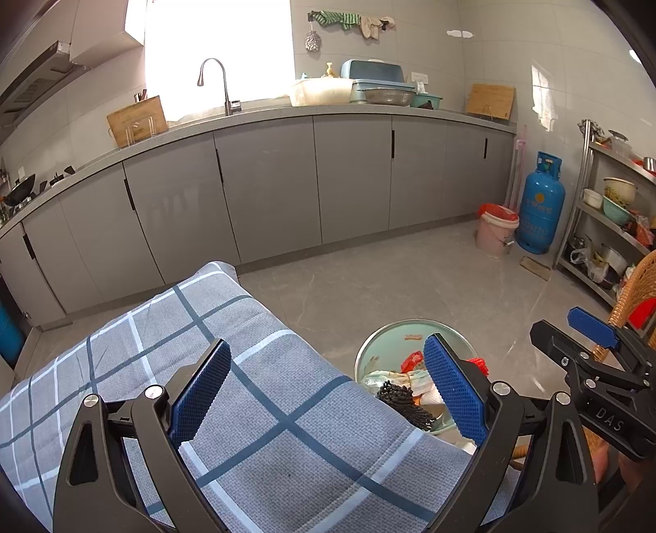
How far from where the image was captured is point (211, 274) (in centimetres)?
44.2

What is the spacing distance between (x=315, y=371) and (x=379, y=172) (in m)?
1.140

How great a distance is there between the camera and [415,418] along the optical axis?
32.1 cm

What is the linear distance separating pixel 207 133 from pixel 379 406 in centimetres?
105.3

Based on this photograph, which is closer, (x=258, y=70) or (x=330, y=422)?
(x=330, y=422)

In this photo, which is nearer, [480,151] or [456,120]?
[456,120]

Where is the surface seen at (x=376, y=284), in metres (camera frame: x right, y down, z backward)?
(0.240, 0.071, -1.163)

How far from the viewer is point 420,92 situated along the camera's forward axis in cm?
117.0

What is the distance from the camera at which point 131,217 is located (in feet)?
2.862

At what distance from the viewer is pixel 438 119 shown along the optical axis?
1.120 m

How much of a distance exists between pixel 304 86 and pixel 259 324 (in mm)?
1038

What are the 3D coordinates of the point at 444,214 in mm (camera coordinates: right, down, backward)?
(791, -361, -1512)

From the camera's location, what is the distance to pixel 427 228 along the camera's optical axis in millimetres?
1546

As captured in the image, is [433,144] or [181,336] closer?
[181,336]

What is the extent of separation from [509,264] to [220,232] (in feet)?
5.207

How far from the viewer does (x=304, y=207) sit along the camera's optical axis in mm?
1172

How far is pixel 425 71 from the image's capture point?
4.667ft
